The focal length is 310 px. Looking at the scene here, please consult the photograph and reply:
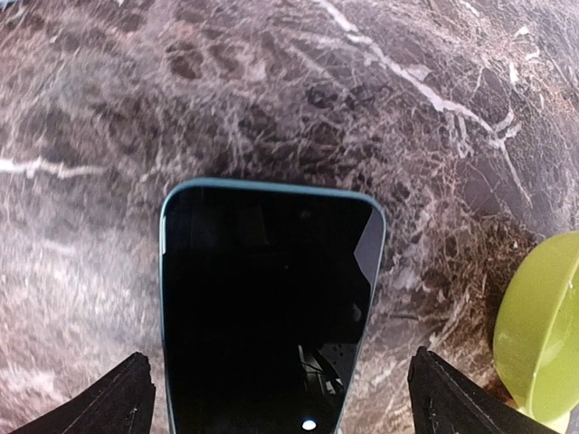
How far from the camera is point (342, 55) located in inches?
4.64

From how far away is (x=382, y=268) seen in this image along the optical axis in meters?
0.128

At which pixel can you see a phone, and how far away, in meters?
(271, 307), 0.112 meters

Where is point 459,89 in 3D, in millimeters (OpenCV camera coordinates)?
(88, -64, 128)

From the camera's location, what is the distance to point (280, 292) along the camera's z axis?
0.112 meters

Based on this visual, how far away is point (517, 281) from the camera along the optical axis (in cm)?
12.1

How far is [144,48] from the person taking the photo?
0.346 feet

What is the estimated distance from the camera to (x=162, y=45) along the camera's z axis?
107 millimetres

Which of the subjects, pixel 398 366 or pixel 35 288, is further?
pixel 398 366

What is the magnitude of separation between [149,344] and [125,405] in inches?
2.12

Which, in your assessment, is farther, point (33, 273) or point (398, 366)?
point (398, 366)

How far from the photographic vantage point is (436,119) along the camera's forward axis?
127mm

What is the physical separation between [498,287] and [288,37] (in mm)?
167

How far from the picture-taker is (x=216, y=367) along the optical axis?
0.367 feet

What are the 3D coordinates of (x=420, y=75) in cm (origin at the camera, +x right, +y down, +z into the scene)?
(6.5, -6.6, 12.4)

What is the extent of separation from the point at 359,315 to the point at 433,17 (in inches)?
5.92

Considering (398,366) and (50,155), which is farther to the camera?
(398,366)
